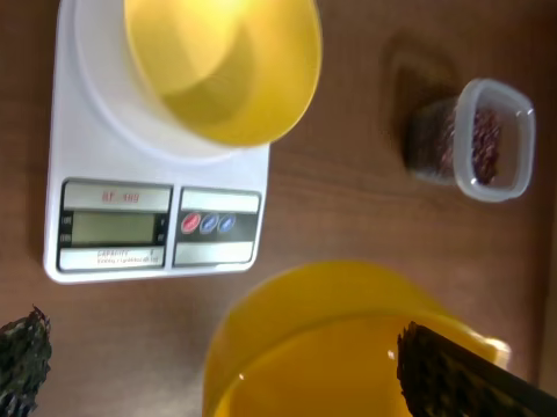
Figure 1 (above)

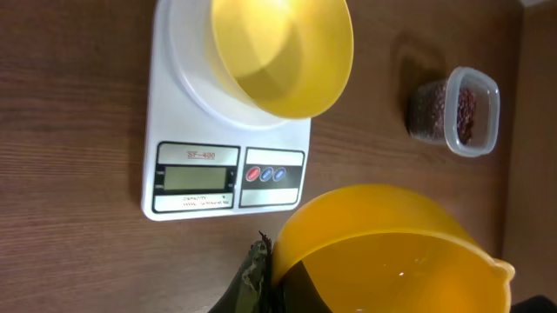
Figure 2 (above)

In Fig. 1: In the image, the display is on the left.
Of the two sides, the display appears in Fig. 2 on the left.
